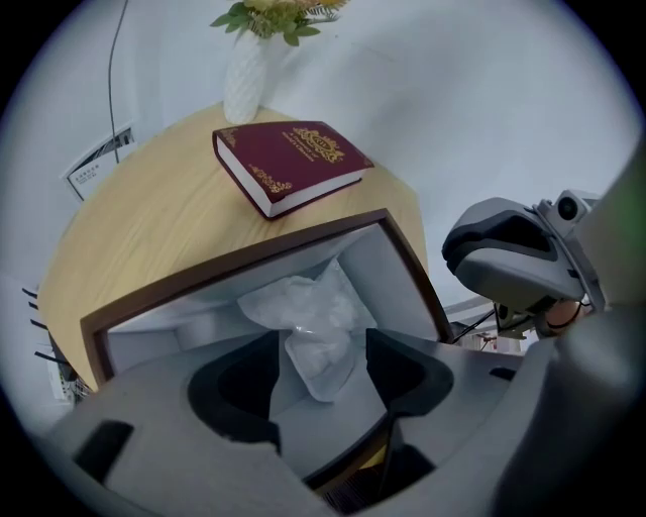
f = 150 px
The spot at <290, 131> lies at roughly 8 inches from the camera.
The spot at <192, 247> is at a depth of 5 inches.
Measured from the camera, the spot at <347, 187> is 10 inches away.
